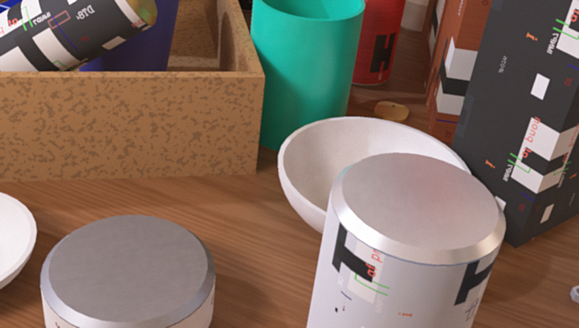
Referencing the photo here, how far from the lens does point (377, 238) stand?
0.904 feet

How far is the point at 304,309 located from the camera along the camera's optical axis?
0.389m

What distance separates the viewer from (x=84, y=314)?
0.324 metres

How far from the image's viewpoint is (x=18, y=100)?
421mm

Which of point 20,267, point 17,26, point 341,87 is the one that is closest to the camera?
point 20,267

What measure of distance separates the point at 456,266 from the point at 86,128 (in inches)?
10.27

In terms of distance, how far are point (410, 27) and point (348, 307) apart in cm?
46.7

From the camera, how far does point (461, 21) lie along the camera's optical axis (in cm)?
49.3

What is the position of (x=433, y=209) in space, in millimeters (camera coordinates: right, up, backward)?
(59, -19, -292)

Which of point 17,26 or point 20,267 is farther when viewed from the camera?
point 17,26

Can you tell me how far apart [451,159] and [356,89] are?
0.159m

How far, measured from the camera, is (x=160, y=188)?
46.3 centimetres

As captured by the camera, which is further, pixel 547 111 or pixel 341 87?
pixel 341 87

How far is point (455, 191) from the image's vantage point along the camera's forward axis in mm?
304

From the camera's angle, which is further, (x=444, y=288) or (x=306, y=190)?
(x=306, y=190)

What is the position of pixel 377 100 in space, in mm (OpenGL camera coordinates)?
(73, 52, -592)

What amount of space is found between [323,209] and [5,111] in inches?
8.01

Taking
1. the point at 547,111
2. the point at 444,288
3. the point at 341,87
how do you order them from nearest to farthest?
1. the point at 444,288
2. the point at 547,111
3. the point at 341,87

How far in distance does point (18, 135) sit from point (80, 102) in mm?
44

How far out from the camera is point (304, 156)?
1.553 feet

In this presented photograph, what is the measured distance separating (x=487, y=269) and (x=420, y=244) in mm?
36

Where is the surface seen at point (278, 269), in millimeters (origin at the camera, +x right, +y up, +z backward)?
(-7, -61, -413)

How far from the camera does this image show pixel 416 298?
28.1cm
